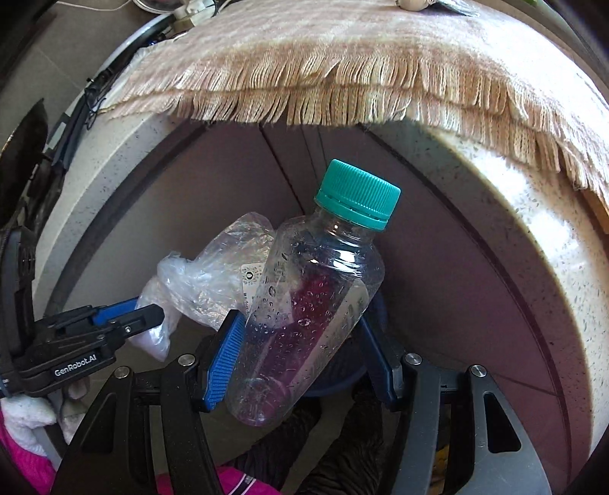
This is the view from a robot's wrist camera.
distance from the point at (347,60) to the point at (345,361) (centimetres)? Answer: 40.1
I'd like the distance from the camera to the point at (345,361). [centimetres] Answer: 36.6
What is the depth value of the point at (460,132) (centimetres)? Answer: 7.7
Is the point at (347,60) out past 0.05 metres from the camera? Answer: Yes.
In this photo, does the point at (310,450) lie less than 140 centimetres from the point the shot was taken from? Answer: Yes.
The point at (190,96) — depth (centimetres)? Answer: 14.2
